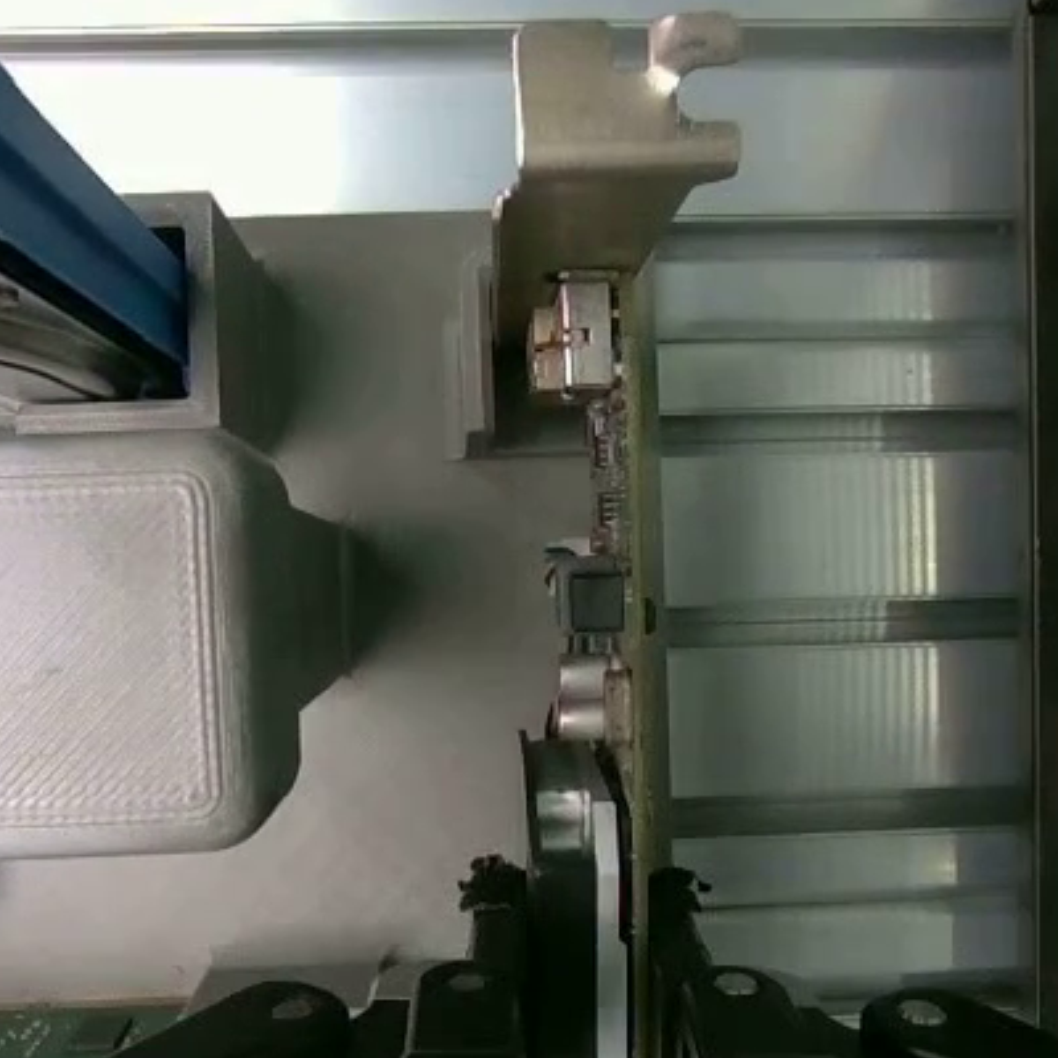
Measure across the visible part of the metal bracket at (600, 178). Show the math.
True span ≈ 1.9 cm
Endpoints: (519, 178), (723, 178)
Span in the image = 723 - 519 = 204 px
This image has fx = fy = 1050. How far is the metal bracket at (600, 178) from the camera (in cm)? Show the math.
Distance = focal length * true span / span in the image = 1050 * 1.9 / 204 = 9.8 cm
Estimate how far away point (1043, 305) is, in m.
0.199
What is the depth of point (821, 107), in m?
0.213
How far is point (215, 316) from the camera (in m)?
0.169
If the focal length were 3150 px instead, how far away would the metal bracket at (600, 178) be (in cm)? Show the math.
Distance = focal length * true span / span in the image = 3150 * 1.9 / 204 = 29.3 cm
